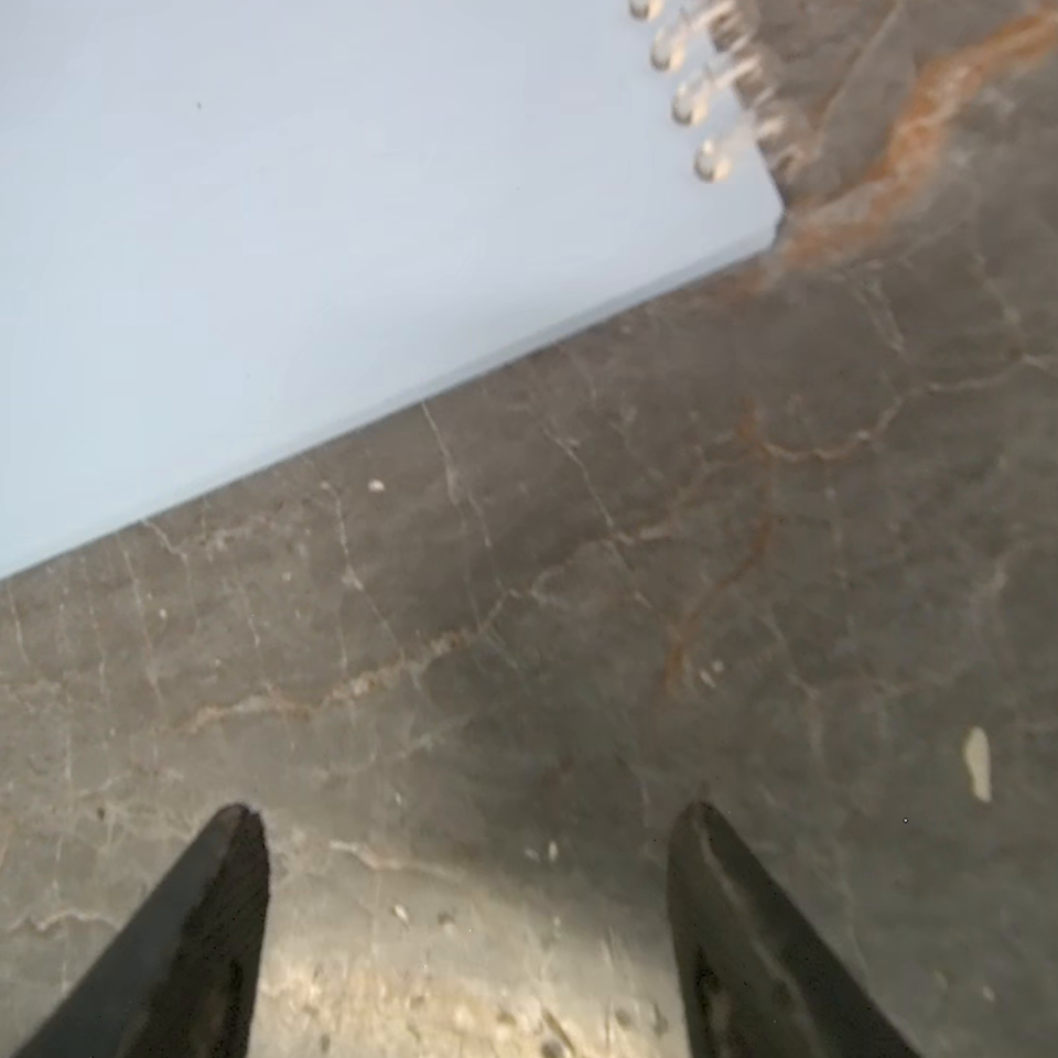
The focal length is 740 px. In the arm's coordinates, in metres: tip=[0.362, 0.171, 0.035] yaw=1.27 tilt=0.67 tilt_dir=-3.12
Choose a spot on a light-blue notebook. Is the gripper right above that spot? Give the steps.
Light-blue notebook: pixel (258, 143)
Going straight down, the gripper lands at: (511, 781)
Offset right in the picture ≈ -0.049 m
Offset up in the picture ≈ 0.107 m
Picture right, in the arm's axes = (cos(yaw), sin(yaw)) = (cos(1.27), sin(1.27)) = (0.296, 0.955)
Picture up, in the arm's axes = (-sin(yaw), cos(yaw)) = (-0.955, 0.296)
Move = offset right × picture right + offset up × picture up = -0.049 × (0.296, 0.955) + 0.107 × (-0.955, 0.296) = (-0.117, -0.015) m
Goal = tip + move = (0.362, 0.171) + (-0.117, -0.015) = (0.245, 0.156) m
Distance to move = √((-0.117)² + (-0.015)²) = 0.118 m
Lined up (within 0.02 m)? 0.118 ≥ 0.02, so no
